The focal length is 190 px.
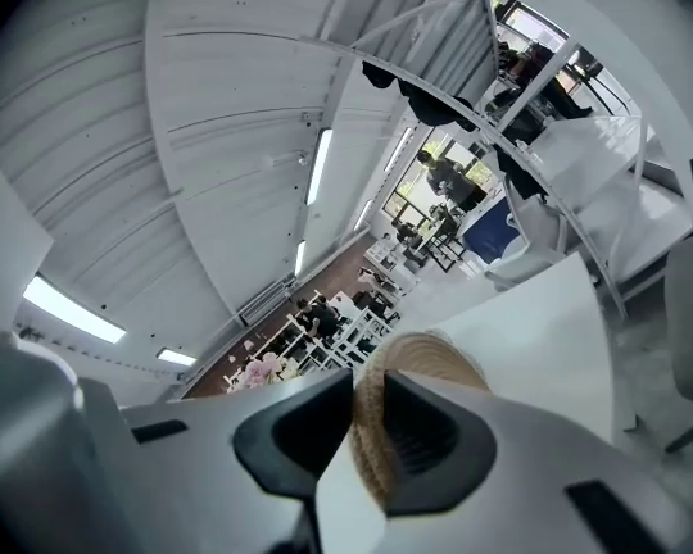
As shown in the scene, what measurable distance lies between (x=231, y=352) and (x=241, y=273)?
6.901 ft

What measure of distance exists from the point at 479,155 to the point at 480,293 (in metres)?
3.77

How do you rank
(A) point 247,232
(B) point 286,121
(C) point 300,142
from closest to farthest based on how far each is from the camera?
(B) point 286,121
(C) point 300,142
(A) point 247,232

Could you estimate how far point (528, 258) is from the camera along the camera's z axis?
655 mm

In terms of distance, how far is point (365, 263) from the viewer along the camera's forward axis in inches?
203.31

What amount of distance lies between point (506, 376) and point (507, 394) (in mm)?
31

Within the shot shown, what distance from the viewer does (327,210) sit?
4.34m

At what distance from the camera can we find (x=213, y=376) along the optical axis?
12.455 ft

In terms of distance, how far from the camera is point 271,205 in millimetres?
2803

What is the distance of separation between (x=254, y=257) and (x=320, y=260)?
2.06 m

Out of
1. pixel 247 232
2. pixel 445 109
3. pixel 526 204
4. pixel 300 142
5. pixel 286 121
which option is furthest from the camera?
pixel 247 232

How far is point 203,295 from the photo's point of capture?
2.85m

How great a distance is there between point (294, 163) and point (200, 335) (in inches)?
146.17

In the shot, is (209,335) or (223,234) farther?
(209,335)

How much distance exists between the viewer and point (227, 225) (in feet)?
7.74

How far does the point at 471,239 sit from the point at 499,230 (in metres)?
0.27

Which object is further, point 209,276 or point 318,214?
point 318,214

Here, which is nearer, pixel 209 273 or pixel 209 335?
pixel 209 273

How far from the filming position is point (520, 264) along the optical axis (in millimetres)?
708

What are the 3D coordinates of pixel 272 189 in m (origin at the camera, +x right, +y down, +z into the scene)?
(-1.066, -1.240, 2.557)

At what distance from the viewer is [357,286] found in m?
4.94

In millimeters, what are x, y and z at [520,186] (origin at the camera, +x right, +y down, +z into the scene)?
(635, -343, 508)

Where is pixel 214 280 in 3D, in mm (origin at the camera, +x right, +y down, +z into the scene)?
(-1941, 46, 2603)
